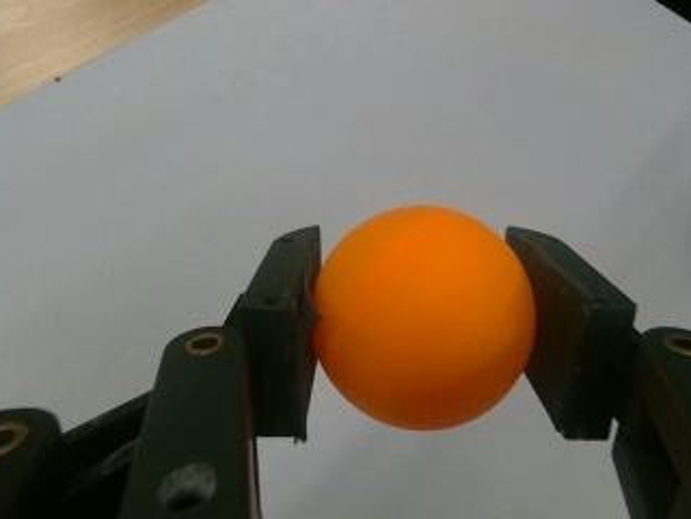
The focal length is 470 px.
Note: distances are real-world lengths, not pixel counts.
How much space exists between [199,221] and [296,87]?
106 mm

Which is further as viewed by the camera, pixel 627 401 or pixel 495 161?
pixel 495 161

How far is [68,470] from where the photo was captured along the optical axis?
0.063 metres

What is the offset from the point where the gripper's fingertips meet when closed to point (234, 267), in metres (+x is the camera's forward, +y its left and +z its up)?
(0.121, 0.069, 0.004)

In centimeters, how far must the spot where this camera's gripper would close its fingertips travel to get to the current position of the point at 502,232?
16.5

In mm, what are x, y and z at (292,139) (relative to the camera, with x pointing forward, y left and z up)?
(270, 30, 69)

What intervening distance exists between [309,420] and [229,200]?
11.9cm

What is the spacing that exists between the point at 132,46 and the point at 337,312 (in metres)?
0.272

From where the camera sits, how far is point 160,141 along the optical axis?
259 mm

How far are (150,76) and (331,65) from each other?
0.108 metres

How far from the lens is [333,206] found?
0.255m

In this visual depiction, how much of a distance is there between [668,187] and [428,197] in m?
0.164

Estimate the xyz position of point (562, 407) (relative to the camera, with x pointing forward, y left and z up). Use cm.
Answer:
(8.0, -3.8, -2.6)

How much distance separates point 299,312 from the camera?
8.1 cm

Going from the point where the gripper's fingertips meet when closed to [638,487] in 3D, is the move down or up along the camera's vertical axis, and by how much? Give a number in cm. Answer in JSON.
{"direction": "down", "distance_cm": 2.6}

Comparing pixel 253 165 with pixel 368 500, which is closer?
pixel 368 500

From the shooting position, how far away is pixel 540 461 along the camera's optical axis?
211 millimetres

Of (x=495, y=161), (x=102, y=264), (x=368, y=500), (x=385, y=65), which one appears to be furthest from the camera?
(x=385, y=65)

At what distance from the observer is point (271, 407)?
8.1 cm

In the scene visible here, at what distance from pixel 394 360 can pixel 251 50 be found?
0.268 metres

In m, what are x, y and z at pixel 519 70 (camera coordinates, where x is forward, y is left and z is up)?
(0.318, -0.120, 0.130)

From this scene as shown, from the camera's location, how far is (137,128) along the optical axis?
0.260 meters

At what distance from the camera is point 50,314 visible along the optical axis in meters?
0.214

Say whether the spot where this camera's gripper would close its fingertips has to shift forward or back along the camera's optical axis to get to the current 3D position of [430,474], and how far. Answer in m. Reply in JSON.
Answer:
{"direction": "forward", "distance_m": 0.091}

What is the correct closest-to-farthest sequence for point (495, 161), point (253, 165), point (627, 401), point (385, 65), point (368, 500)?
point (627, 401), point (368, 500), point (253, 165), point (495, 161), point (385, 65)

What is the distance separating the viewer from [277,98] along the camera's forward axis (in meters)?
0.281

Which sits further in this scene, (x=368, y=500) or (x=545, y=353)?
(x=368, y=500)
